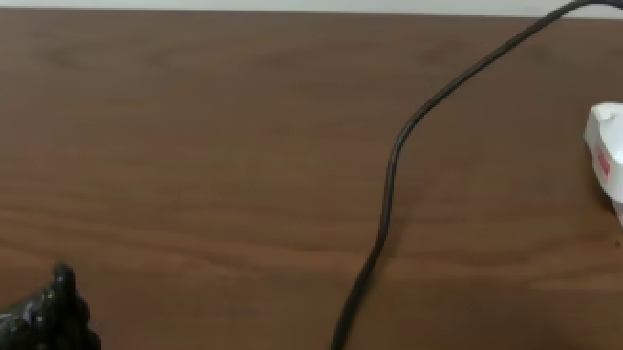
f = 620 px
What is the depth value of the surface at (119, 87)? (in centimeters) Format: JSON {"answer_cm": 51.4}
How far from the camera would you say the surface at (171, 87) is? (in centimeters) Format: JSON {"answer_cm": 50.8}
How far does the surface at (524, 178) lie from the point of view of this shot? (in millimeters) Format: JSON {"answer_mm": 380}
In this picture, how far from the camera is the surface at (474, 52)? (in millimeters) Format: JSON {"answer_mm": 519}
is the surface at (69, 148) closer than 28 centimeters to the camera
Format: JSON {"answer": false}
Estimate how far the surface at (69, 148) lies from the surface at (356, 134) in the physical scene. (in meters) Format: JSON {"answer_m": 0.196}
